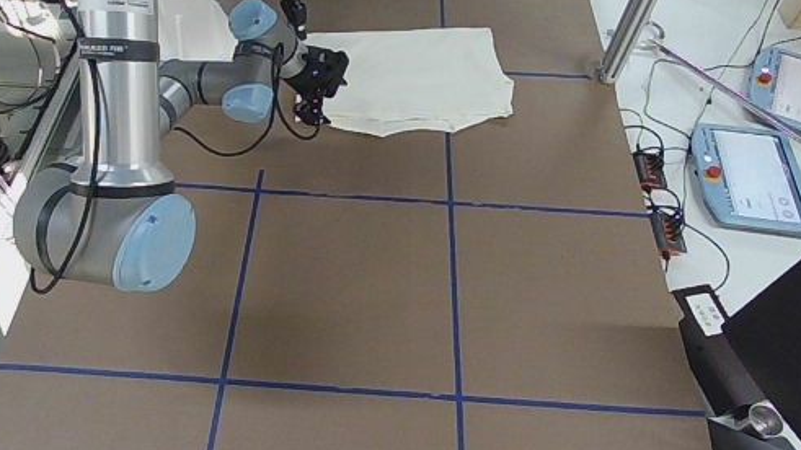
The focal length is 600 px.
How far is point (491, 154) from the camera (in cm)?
131.1
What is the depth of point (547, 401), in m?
1.001
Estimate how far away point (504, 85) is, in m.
1.412
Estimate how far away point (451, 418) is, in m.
0.981
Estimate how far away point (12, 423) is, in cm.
97.8
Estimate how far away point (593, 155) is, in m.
1.307
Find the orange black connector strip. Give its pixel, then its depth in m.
(668, 222), 1.274 m
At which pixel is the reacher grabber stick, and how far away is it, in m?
(648, 43), 1.661 m
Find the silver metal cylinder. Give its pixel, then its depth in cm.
(764, 416), 105.8 cm
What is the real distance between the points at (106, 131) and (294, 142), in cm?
69.0
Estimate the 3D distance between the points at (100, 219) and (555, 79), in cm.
115.5
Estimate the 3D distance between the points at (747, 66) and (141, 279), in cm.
168.1
